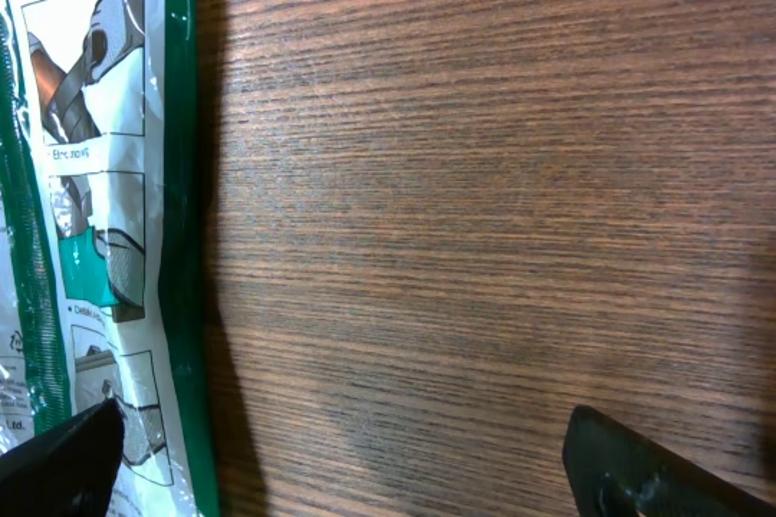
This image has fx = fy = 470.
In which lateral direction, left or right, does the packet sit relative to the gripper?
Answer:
Left.
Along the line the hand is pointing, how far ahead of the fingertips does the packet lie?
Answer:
Approx. 2.7 inches.
